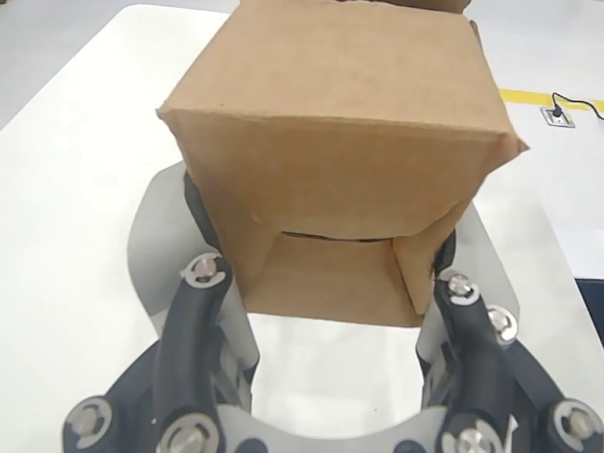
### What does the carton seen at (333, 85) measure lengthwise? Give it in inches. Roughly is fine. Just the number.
4

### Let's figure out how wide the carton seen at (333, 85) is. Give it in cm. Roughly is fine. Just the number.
7

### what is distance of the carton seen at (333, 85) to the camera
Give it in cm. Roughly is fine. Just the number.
9

